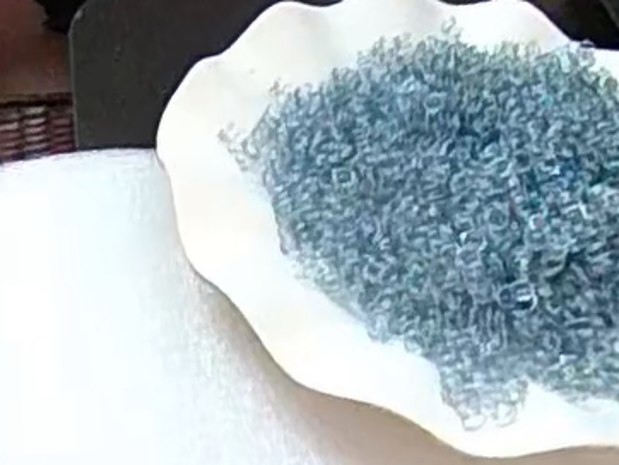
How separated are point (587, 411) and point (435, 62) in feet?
0.440

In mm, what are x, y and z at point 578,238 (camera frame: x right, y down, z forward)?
(78, 1, 303)

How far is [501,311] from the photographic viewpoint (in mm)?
294

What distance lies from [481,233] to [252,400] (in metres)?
0.083

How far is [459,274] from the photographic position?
29.8 centimetres

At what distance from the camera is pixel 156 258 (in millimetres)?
306

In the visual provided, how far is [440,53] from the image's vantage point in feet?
1.181

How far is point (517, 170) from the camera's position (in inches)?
12.73

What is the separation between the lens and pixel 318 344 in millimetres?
283

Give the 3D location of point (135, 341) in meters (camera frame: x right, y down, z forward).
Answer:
(-0.051, 0.032, 0.294)

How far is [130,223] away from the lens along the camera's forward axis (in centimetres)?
31.3

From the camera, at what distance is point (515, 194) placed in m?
0.313

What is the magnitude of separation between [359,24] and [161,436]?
0.566 feet

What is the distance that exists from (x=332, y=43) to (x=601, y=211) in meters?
0.115

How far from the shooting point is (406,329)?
294 millimetres

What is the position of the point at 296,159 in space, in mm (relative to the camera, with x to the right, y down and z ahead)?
(-5, -24, 327)
